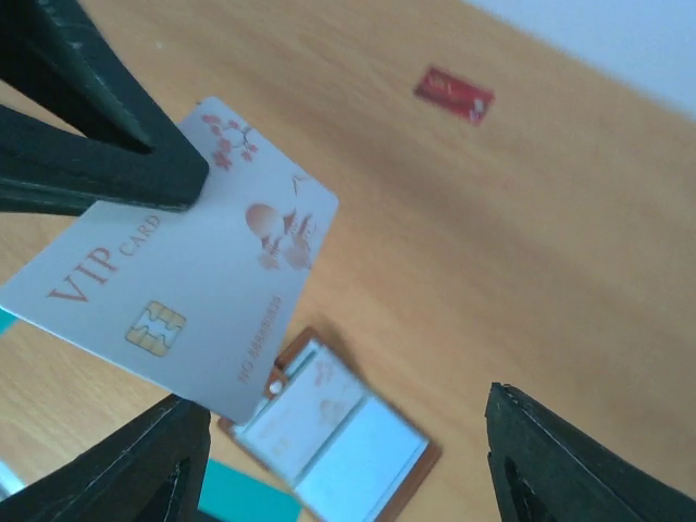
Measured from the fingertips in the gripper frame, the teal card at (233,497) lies 3.5 inches left, 9.5 inches down and 5.7 inches forward.
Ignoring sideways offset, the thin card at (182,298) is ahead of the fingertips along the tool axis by 0.6 inches.
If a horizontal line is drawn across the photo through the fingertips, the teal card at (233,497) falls below it.
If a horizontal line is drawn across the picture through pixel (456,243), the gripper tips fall below it.
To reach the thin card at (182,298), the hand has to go left.
